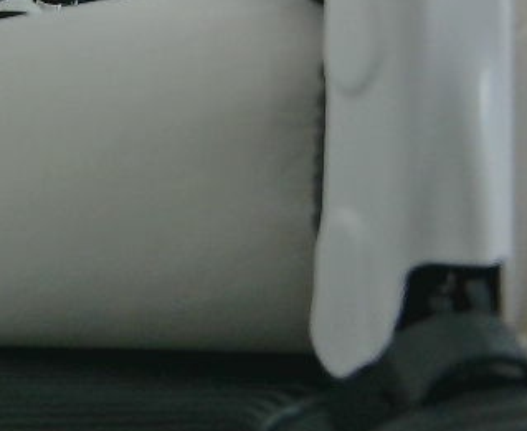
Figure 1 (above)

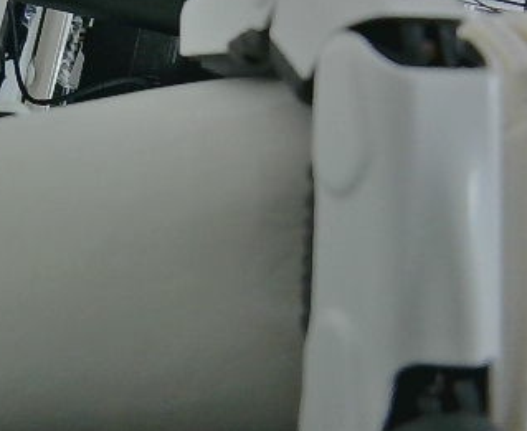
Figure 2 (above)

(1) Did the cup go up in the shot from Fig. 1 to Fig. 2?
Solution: no
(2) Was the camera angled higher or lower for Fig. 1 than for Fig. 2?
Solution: lower
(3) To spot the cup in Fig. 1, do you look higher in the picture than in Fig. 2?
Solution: yes
